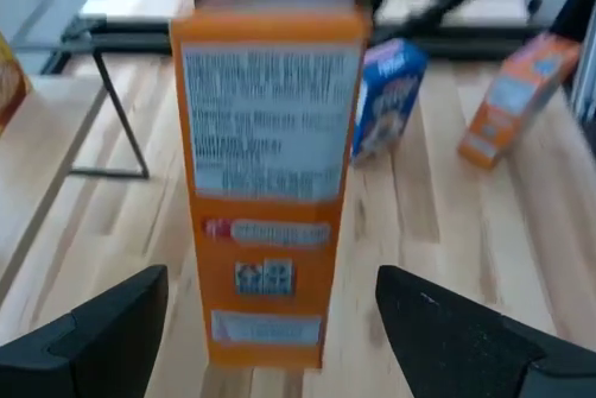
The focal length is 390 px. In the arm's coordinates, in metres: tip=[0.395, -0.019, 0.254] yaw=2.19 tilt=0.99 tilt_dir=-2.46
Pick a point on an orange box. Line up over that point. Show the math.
Orange box: pixel (537, 69)
Where the gripper would land: (277, 285)
Gap right in the image ≈ 0.251 m
Gap up in the image ≈ 0.272 m
Image right, in the arm's axes = (cos(yaw), sin(yaw)) = (cos(2.19), sin(2.19)) = (-0.580, 0.814)
Image up, in the arm's axes = (-sin(yaw), cos(yaw)) = (-0.814, -0.580)
Move = gap right × image right + gap up × image up = 0.251 × (-0.580, 0.814) + 0.272 × (-0.814, -0.580) = (-0.367, 0.047) m
New position = tip + move = (0.395, -0.019) + (-0.367, 0.047) = (0.028, 0.028) m
Distance to move = √((-0.367)² + 0.047²) = 0.370 m
Lined up before the move (within 0.02 m)? 0.370 ≥ 0.02, so no
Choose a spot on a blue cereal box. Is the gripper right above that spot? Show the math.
Blue cereal box: pixel (394, 59)
Where the gripper would land: (277, 285)
Gap right in the image ≈ 0.128 m
Gap up in the image ≈ 0.300 m
Image right, in the arm's axes = (cos(yaw), sin(yaw)) = (cos(2.19), sin(2.19)) = (-0.580, 0.814)
Image up, in the arm's axes = (-sin(yaw), cos(yaw)) = (-0.814, -0.580)
Move = gap right × image right + gap up × image up = 0.128 × (-0.580, 0.814) + 0.300 × (-0.814, -0.580) = (-0.318, -0.070) m
New position = tip + move = (0.395, -0.019) + (-0.318, -0.070) = (0.077, -0.089) m
Distance to move = √((-0.318)² + (-0.070)²) = 0.326 m
Lined up (within 0.02 m)? 0.326 ≥ 0.02, so no
